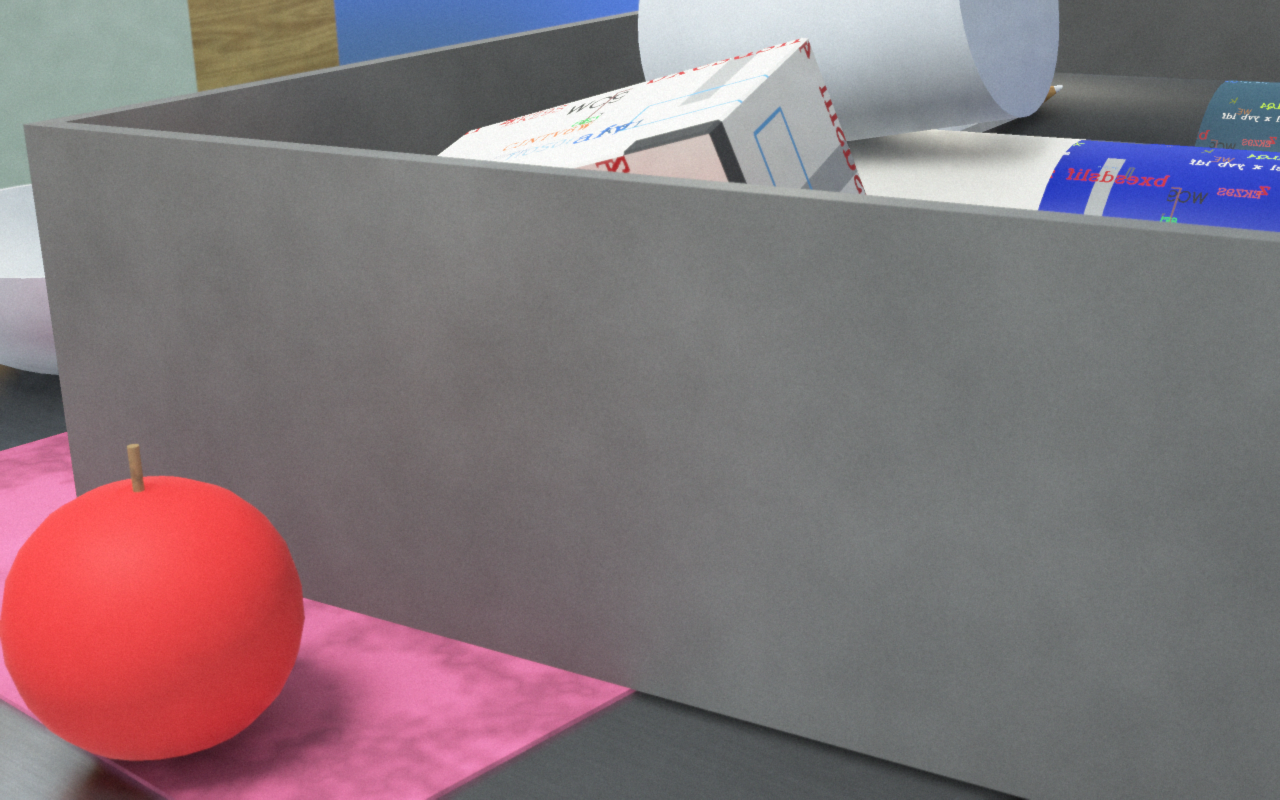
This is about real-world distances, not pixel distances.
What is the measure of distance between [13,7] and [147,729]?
3.528m

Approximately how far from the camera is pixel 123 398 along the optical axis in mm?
477

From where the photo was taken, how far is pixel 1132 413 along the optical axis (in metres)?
0.318

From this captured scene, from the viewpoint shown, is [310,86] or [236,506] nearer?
[236,506]

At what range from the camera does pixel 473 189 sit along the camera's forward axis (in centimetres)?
38.9

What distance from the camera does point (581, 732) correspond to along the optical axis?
0.389m

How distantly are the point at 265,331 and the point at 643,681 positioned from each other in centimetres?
13.1

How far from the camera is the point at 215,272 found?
0.443m

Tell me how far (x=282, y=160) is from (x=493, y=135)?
0.106 m

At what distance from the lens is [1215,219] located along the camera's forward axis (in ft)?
1.657

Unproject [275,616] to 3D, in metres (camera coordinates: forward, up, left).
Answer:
(0.368, -0.046, 0.077)

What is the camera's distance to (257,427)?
45.1 cm

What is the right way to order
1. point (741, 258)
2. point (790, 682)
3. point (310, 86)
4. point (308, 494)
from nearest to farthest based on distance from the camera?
1. point (741, 258)
2. point (790, 682)
3. point (308, 494)
4. point (310, 86)

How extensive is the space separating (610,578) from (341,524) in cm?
8.3

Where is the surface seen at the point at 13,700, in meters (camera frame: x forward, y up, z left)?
(0.409, -0.071, 0.148)

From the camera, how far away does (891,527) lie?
1.160 feet

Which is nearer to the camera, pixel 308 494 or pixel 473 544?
pixel 473 544

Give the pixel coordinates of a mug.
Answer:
(877, 53)
